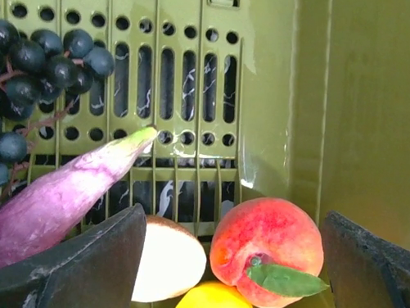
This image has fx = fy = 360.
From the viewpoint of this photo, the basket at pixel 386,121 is 18.6 cm away.
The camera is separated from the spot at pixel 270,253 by 20.4 cm.
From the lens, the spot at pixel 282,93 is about 27.9 cm away.
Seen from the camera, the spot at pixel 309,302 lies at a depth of 24.6 cm.
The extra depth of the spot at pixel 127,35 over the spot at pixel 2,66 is 4.3 cm.
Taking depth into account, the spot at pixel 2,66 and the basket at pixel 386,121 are 21.7 cm apart.
